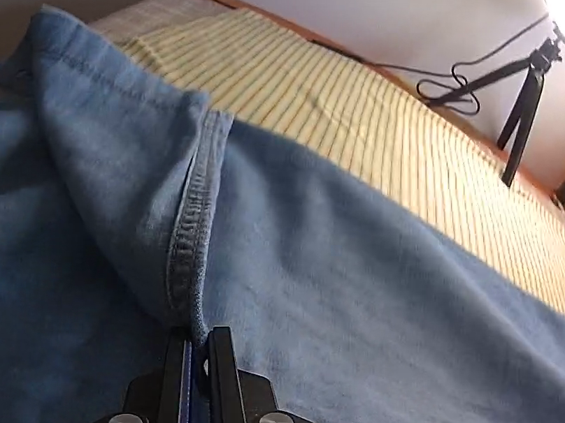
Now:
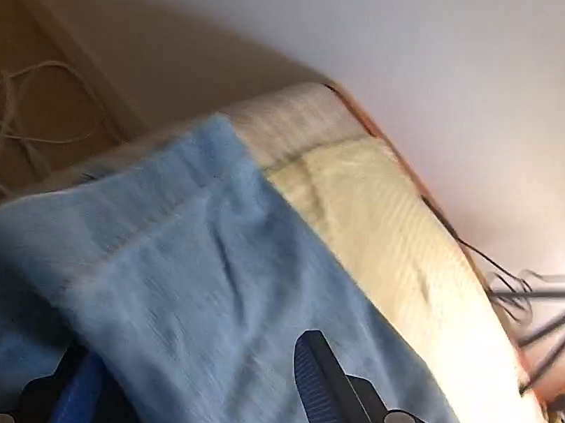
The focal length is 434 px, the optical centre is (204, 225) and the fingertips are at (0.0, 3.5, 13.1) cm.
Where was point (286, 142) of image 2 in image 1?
[118, 35]
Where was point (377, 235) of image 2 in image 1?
[240, 77]
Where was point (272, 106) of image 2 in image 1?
[109, 18]
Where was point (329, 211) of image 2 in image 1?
[165, 67]
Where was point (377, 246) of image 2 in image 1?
[241, 85]
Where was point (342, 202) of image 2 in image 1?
[186, 60]
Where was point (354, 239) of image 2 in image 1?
[206, 84]
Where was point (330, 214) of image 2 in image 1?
[167, 69]
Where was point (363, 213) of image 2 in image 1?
[218, 63]
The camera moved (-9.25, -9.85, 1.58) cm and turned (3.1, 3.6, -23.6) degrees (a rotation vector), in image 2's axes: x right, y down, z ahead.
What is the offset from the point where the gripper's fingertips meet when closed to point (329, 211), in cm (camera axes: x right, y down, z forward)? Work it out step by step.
Match in image 1: (165, 67)
Lens distortion: small
With the camera's turn undone = (165, 67) rotated by (-3.1, -3.6, 23.6) degrees = (200, 84)
Shift in x = 200 - 329 = -129 px
Pixels from centre = 200 - 204 = -4 px
Depth = (focal length × move right - pixels from centre × move ahead) / shift = (434 × (-9.25) - (-4) × 1.58) / (-129) = (-4014.5 - (-6.32)) / (-129) = -4008.18 / (-129) = 31.1 cm
Right of the camera ≈ 9.2 cm
Down from the camera ≈ -1.1 cm
Offset = (right, down, depth) - fingertips = (9.2, -1.1, 31.1) - (0.0, 3.5, 13.1) = (9.2, -4.6, 18.0) cm
Is that point where the fingertips would close? no
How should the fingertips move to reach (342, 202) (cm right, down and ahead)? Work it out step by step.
Match in image 1: (186, 60)
Lens distortion: small
With the camera's turn undone = (186, 60) rotated by (-3.1, -3.6, 23.6) degrees = (222, 87)
Shift in x = 222 - 342 = -120 px
Pixels from centre = 222 - 204 = 18 px
Depth = (focal length × move right - pixels from centre × move ahead) / shift = (434 × (-9.25) - 18 × 1.58) / (-120) = (-4014.5 - 28.44) / (-120) = -4042.94 / (-120) = 33.7 cm
Right of the camera ≈ 11.2 cm
Down from the camera ≈ -1.8 cm
Offset = (right, down, depth) - fingertips = (11.2, -1.8, 33.7) - (0.0, 3.5, 13.1) = (11.2, -5.3, 20.6) cm
Is that point where the fingertips would close? no
